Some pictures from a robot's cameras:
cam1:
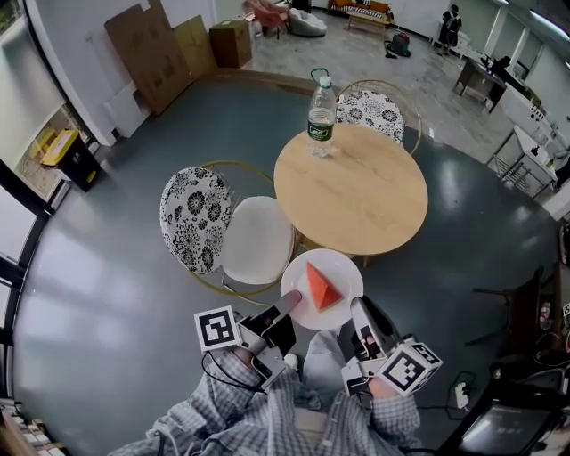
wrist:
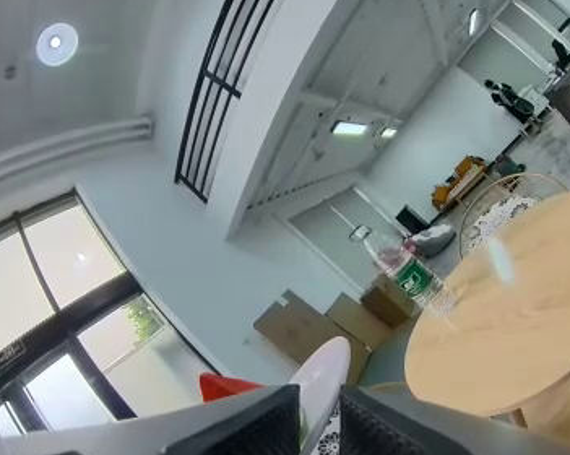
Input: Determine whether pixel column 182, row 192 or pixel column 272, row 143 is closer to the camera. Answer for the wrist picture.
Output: Pixel column 272, row 143.
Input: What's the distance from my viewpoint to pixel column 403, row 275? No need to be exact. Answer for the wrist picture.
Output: 0.5 metres.
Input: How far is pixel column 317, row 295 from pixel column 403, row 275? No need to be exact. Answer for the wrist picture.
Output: 2.7 metres.
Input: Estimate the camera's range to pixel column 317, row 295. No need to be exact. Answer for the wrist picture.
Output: 3.2 metres.
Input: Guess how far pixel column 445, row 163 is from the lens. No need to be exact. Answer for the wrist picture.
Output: 5.1 metres.
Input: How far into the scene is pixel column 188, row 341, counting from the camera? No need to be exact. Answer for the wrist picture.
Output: 2.3 metres.
